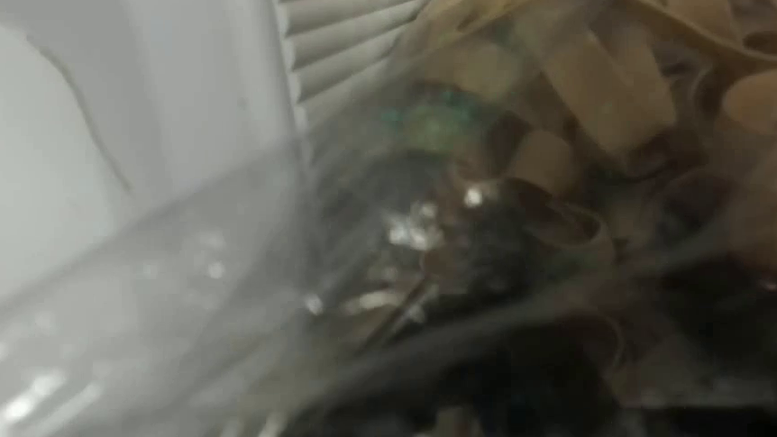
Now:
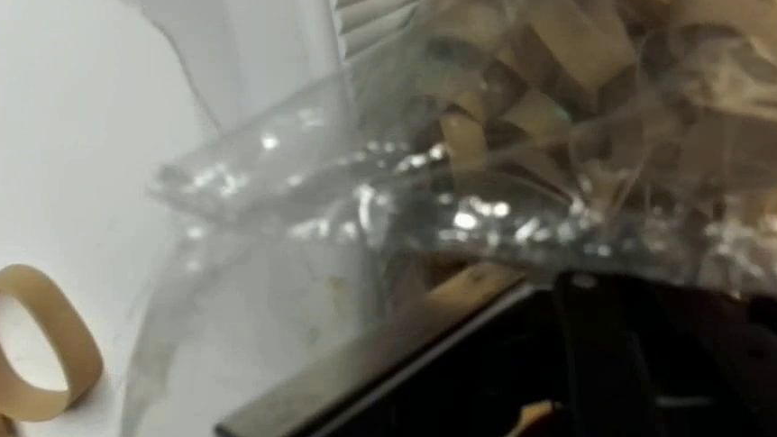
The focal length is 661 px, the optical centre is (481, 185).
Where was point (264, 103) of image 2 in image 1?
[189, 160]
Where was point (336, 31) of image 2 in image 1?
[286, 66]
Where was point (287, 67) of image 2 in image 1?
[218, 113]
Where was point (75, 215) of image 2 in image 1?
out of view
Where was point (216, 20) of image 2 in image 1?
[124, 49]
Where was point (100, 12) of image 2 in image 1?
out of view
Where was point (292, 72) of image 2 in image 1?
[225, 120]
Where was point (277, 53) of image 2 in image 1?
[204, 95]
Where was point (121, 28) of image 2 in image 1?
out of view
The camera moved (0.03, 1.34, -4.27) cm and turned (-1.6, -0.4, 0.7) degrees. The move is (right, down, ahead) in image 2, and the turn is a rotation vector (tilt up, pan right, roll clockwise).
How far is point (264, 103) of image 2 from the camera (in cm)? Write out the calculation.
In image 1: (189, 160)
Lens distortion: small
With the camera's turn undone = (189, 160) rotated by (1.6, 0.4, -0.7) degrees = (194, 145)
Parallax in x = 194 - 264 = -70 px
Pixels from centre = 194 - 481 = -287 px
Depth = (focal length * move right - pixels from centre * move ahead) / parallax = (661 * 0.03 - (-287) * (-4.27)) / (-70) = (19.83 - 1225.49) / (-70) = -1205.66 / (-70) = 17.2 cm
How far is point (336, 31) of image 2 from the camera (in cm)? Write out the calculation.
In image 1: (286, 66)
Lens distortion: small
With the camera's turn undone = (286, 66) rotated by (1.6, 0.4, -0.7) degrees = (288, 49)
Parallax in x = 288 - 336 = -48 px
Pixels from centre = 288 - 481 = -193 px
Depth = (focal length * move right - pixels from centre * move ahead) / parallax = (661 * 0.03 - (-193) * (-4.27)) / (-48) = (19.83 - 824.11) / (-48) = -804.28 / (-48) = 16.8 cm
